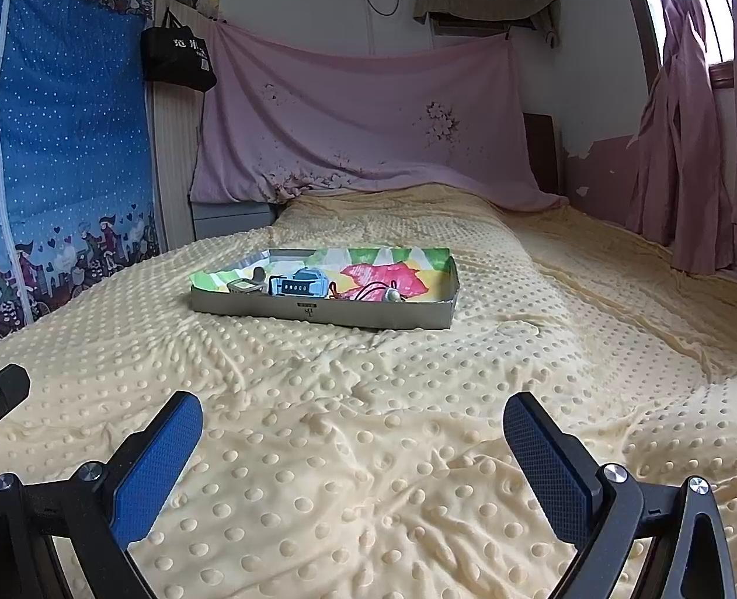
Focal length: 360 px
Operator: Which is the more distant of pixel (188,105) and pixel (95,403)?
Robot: pixel (188,105)
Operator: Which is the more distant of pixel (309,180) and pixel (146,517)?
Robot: pixel (309,180)
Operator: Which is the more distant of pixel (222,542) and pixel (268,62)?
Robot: pixel (268,62)
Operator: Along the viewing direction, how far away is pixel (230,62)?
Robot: ~1.59 metres
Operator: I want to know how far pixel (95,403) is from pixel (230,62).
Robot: ~2.02 metres
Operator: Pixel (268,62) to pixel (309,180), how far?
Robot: ~0.85 metres
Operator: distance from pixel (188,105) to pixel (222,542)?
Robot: ~1.90 metres
